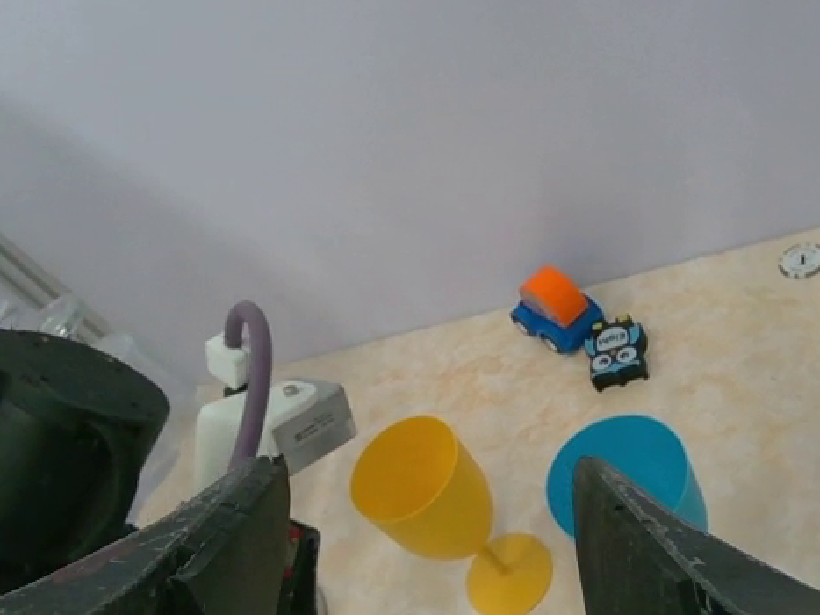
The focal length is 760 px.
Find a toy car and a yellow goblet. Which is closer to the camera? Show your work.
Toy car: pixel (555, 313), depth ≈ 70.0 cm
Yellow goblet: pixel (395, 484), depth ≈ 53.7 cm
Compare the depths: 53.7 < 70.0
Answer: yellow goblet
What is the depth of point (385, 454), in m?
0.54
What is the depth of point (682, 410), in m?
0.63
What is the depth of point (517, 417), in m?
0.72
